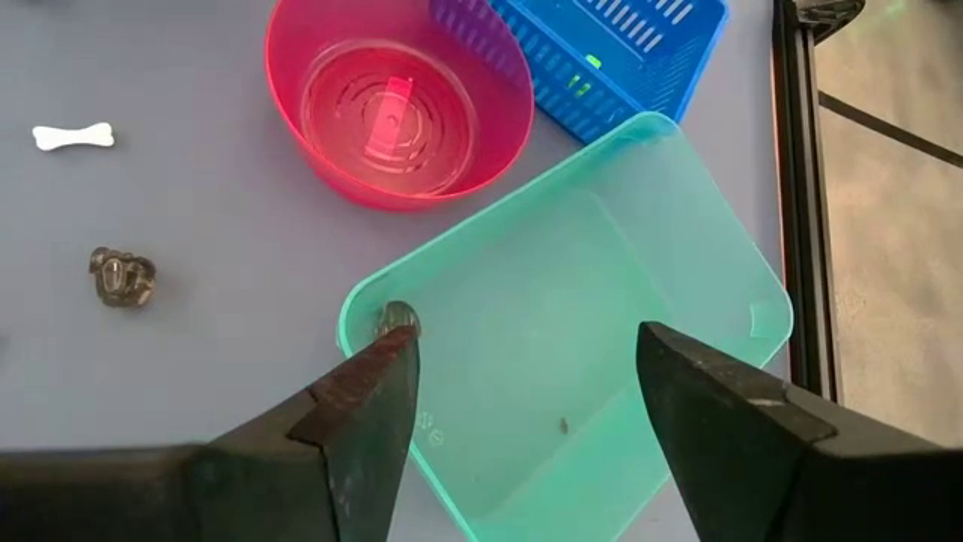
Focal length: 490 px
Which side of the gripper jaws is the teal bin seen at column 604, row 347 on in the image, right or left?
right
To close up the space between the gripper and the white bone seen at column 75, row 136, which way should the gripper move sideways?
left
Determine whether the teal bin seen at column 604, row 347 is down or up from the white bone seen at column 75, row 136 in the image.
down
